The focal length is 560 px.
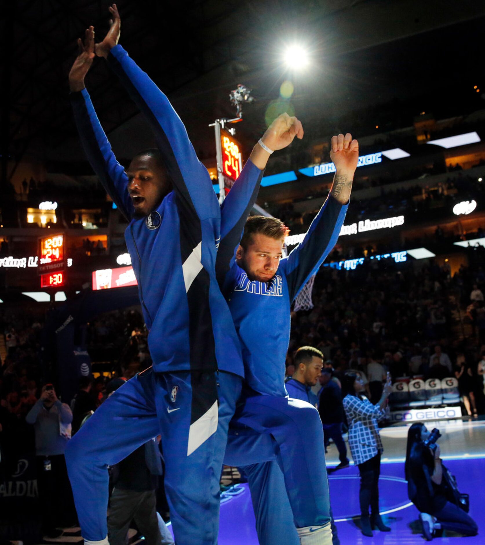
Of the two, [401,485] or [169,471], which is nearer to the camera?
[169,471]

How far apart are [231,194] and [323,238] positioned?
1.90ft

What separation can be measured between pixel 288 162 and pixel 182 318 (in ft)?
95.8

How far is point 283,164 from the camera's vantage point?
101ft

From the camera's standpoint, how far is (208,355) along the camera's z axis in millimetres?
1962

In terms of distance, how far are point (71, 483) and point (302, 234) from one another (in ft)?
79.5

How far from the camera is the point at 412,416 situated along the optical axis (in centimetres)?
1395

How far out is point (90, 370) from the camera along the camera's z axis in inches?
510

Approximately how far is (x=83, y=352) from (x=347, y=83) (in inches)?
801

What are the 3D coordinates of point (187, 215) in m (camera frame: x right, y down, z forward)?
(-0.20, -0.21, 2.07)

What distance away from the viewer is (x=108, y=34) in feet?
7.11

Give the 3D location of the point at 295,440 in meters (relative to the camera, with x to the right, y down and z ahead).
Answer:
(0.19, 0.61, 2.01)

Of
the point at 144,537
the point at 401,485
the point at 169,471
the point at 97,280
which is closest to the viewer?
the point at 169,471

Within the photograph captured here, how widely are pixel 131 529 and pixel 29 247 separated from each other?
27.9m

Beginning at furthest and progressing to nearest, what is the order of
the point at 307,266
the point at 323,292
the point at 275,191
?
the point at 275,191
the point at 323,292
the point at 307,266

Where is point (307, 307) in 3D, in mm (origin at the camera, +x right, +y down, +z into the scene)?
(816, 436, 7012)

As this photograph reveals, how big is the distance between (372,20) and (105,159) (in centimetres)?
2300

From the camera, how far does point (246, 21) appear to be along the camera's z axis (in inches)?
821

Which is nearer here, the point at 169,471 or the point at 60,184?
the point at 169,471

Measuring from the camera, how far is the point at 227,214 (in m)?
2.14

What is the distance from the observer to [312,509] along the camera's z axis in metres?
1.97

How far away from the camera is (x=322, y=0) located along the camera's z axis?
68.4 feet

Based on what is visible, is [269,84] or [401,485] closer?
[401,485]
